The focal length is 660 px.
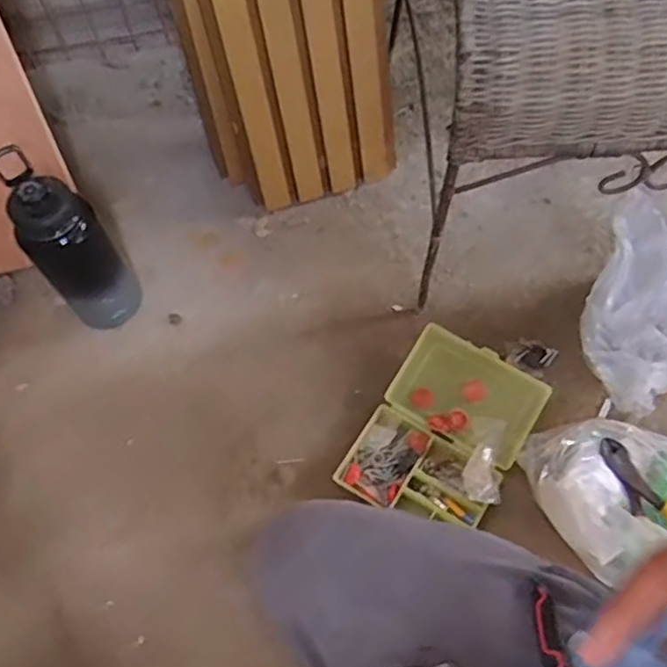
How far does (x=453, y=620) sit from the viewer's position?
50.5 cm

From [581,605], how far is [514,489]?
272 mm

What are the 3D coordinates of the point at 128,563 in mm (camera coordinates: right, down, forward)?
(-228, 257, 753)

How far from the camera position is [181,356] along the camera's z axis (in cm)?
86.9

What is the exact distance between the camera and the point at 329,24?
803 mm

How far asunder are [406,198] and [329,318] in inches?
9.74

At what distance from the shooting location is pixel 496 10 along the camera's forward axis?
56.1cm

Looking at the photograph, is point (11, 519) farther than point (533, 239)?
No

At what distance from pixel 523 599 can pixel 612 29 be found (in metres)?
0.474

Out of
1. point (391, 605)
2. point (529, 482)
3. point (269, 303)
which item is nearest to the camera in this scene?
point (391, 605)

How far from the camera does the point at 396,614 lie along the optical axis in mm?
542

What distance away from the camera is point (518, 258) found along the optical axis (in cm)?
92.7

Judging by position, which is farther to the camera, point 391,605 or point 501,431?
point 501,431

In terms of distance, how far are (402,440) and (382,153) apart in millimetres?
426

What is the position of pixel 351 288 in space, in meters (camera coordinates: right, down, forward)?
(0.024, -0.062, 0.912)

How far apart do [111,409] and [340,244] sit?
14.82 inches

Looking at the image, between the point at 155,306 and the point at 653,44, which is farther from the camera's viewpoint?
the point at 155,306

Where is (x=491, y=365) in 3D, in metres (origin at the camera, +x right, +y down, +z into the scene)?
(0.193, 0.039, 0.804)

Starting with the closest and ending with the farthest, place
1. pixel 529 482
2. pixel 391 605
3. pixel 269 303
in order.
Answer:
pixel 391 605 → pixel 529 482 → pixel 269 303

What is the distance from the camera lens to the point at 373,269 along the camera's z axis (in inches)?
36.66

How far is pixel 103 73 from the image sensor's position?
1080 mm

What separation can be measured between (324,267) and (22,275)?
1.353 ft

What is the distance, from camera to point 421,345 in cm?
83.4
